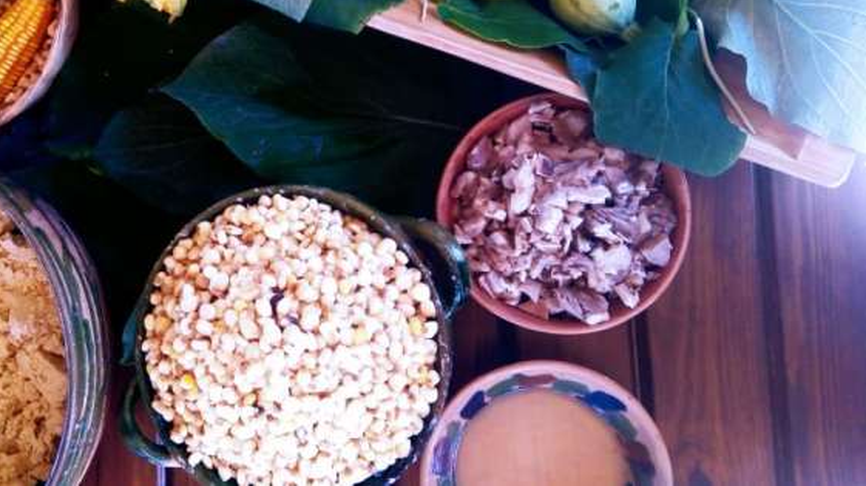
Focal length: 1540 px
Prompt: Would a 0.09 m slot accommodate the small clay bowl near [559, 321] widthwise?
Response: no

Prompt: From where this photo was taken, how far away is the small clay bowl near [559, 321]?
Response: around 1.26 m

